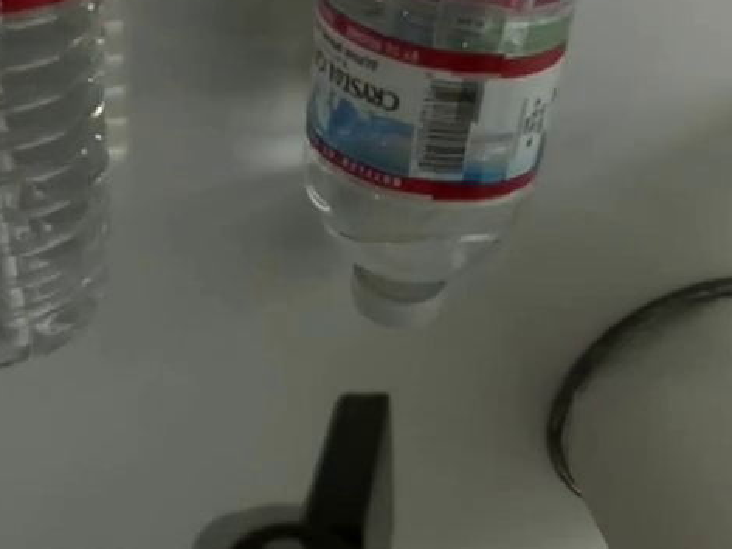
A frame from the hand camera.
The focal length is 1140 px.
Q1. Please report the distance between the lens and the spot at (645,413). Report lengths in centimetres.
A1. 39.3 centimetres

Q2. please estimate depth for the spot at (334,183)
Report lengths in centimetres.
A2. 30.2 centimetres

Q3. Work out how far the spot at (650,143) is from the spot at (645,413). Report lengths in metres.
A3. 0.096 metres

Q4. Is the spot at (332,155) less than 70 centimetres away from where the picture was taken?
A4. yes

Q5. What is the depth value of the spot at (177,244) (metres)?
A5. 0.359 metres

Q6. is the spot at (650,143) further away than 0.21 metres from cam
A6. yes

